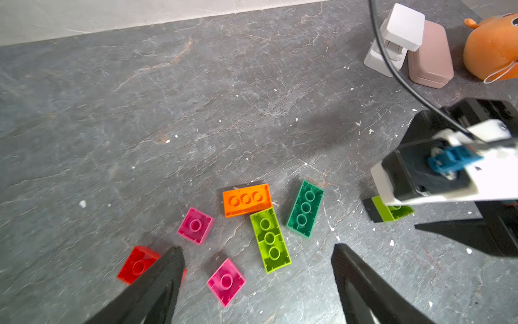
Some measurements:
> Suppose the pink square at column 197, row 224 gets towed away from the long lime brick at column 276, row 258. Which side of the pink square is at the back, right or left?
right
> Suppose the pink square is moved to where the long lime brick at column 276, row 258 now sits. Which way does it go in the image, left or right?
right
